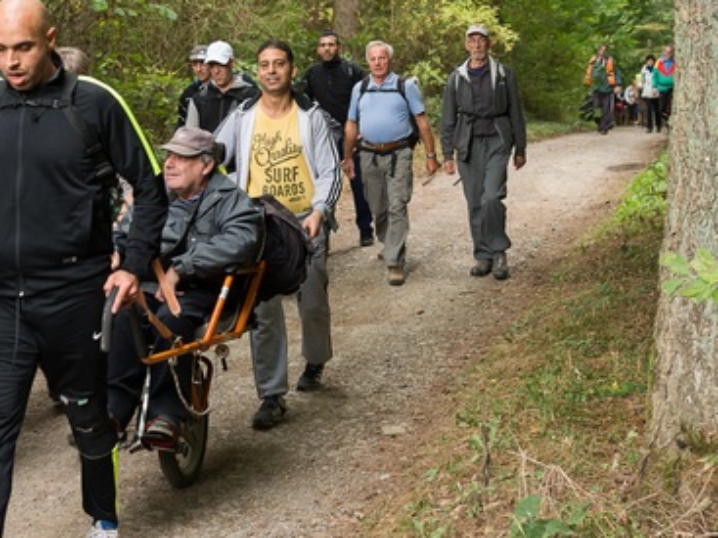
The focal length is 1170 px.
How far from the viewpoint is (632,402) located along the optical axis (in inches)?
232

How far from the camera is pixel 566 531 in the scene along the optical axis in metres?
4.35

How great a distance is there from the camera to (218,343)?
581 centimetres

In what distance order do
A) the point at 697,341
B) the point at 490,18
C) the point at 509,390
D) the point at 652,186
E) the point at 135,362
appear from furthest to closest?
the point at 490,18
the point at 652,186
the point at 509,390
the point at 135,362
the point at 697,341

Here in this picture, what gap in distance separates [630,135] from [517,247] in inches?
626

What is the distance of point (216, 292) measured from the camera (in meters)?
6.01

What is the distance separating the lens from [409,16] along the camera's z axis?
930 inches

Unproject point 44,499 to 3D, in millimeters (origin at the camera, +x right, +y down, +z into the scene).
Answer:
(-1655, 1213, 6105)

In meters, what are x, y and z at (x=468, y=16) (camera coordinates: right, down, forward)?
(2.26, -5.20, 24.02)

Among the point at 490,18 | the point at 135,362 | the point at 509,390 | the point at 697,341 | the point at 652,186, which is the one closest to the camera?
the point at 697,341

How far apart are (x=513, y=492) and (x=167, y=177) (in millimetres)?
2484

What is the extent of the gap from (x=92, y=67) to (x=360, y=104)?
5.72 meters

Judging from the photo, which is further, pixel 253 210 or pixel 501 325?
pixel 501 325

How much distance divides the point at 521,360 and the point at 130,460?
8.29 ft

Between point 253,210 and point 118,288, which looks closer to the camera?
point 118,288

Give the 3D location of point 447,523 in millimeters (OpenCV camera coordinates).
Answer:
(372, 1079, 5023)

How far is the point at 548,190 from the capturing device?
1741cm

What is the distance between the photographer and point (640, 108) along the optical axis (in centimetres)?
3200

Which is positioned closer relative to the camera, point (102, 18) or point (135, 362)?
point (135, 362)

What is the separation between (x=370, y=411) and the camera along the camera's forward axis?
7334 millimetres

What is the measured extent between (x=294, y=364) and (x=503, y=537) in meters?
3.91

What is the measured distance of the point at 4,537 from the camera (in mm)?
5635

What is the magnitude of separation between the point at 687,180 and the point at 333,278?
6.92 metres
